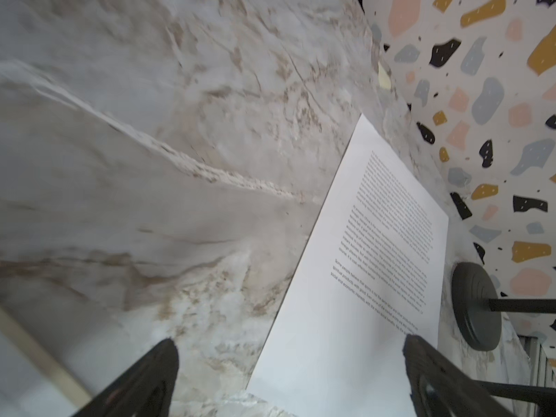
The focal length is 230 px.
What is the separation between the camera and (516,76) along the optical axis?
322 mm

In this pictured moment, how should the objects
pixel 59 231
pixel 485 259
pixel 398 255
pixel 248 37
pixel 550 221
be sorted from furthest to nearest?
pixel 485 259 > pixel 550 221 > pixel 398 255 > pixel 248 37 > pixel 59 231

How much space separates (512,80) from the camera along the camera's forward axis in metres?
0.326

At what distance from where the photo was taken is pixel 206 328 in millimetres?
151

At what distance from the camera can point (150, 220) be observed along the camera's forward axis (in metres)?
0.152

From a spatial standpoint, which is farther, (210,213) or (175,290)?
(210,213)

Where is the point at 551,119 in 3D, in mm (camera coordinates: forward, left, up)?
(313, -386, 117)

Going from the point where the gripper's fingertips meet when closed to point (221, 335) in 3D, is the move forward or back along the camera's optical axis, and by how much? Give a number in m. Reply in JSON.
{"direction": "forward", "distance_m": 0.062}

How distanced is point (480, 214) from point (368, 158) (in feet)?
0.991

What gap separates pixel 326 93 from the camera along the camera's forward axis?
0.273 meters

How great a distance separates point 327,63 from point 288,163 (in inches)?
6.03

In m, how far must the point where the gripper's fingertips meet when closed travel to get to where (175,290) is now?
0.089

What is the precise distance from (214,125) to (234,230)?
80mm

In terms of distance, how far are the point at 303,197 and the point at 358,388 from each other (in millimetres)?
163

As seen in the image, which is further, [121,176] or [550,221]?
[550,221]

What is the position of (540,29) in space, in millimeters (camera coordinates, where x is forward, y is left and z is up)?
(293, -339, 216)

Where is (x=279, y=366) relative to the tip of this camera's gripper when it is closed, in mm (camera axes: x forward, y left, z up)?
(74, 4, -52)

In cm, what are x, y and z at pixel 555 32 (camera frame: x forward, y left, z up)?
(28.6, -35.0, 20.8)

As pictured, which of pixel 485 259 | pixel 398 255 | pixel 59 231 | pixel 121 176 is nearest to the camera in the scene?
pixel 59 231

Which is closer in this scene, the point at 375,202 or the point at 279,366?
the point at 279,366

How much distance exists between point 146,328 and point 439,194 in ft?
1.320

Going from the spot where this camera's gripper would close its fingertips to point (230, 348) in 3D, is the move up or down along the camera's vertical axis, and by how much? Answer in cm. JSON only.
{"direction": "down", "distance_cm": 3.2}

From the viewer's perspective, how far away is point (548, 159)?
1.079ft

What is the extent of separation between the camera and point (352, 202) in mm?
248

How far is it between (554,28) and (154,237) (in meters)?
0.502

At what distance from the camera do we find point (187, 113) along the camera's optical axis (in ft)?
0.601

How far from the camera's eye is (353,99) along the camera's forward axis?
0.298 meters
